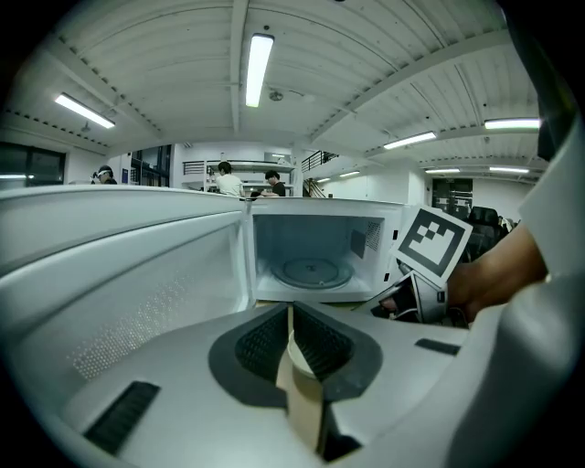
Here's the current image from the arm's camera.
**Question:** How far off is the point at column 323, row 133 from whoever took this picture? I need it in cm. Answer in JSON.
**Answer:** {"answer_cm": 276.4}

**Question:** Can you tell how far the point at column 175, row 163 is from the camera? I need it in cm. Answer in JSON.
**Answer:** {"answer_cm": 411.7}

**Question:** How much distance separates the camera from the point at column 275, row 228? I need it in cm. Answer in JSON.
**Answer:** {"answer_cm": 53.9}

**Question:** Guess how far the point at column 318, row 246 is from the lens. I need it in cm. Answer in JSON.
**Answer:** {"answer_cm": 54.5}

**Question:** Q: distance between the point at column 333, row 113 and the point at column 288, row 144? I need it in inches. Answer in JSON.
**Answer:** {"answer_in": 52.0}

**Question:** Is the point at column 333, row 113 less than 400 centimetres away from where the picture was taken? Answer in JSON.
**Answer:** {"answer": true}

